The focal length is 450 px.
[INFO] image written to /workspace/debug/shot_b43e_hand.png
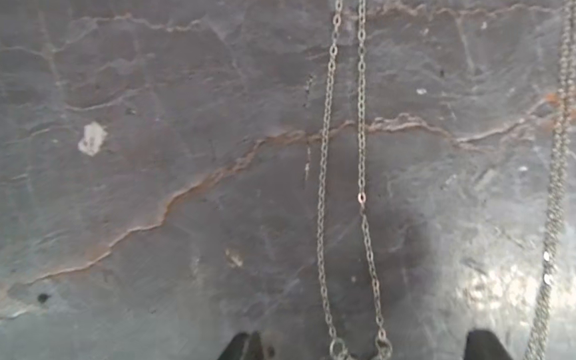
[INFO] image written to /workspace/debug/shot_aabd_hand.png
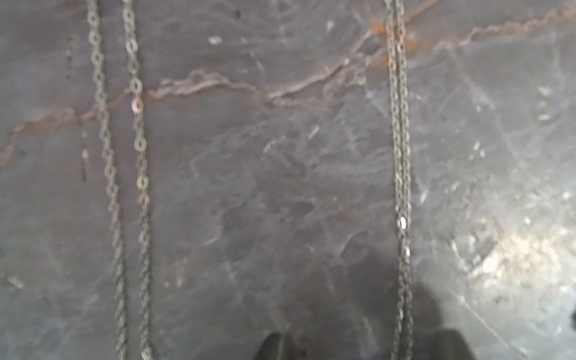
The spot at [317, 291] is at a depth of 3.9in.
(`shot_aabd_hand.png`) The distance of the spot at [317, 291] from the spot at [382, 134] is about 1.4in.
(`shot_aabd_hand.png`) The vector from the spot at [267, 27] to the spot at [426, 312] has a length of 2.6in.
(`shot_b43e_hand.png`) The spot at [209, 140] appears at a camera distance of 4.6in.
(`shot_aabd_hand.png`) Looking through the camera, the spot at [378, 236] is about 3.8in away.
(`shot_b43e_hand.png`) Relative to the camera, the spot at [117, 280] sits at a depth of 5.1in.
